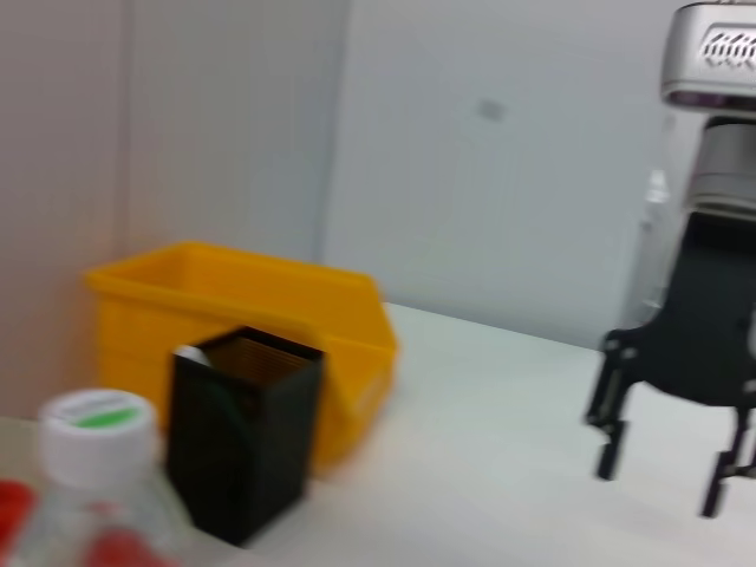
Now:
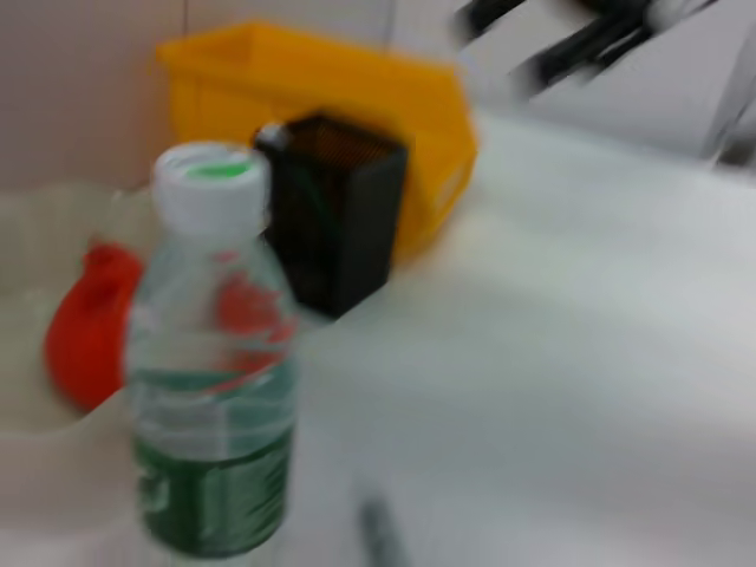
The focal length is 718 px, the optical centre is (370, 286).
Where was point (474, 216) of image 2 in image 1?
[398, 418]
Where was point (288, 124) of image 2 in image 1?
[208, 341]
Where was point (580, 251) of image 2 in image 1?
[501, 450]
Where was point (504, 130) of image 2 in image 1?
[428, 330]
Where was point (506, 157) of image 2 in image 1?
[429, 357]
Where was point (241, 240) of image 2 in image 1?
[124, 486]
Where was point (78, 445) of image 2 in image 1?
out of view
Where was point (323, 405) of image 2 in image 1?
out of view
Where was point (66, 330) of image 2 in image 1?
out of view
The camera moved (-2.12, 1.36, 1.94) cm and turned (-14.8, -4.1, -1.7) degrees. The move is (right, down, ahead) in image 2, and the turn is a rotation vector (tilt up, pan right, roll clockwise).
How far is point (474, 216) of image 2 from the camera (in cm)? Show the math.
Same point in image 1: (398, 418)
Lens distortion: small
Corrected for the turn = (398, 418) rotated by (14.8, 4.1, 1.7) degrees = (448, 233)
Parallax in x = 448 - 474 = -26 px
Pixels from centre = 448 - 370 = 78 px
Depth = (focal length * move right - pixels from centre * move ahead) / parallax = (718 * (-2.12) - 78 * 1.94) / (-26) = (-1522.16 - 151.32) / (-26) = -1673.48 / (-26) = 64.4 cm
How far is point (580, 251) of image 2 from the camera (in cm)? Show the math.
Same point in image 1: (501, 450)
Lens distortion: small
Corrected for the turn = (501, 450) rotated by (14.8, 4.1, 1.7) degrees = (549, 267)
Parallax in x = 549 - 580 = -31 px
Pixels from centre = 549 - 370 = 179 px
Depth = (focal length * move right - pixels from centre * move ahead) / parallax = (718 * (-2.12) - 179 * 1.94) / (-31) = (-1522.16 - 347.26) / (-31) = -1869.42 / (-31) = 60.3 cm
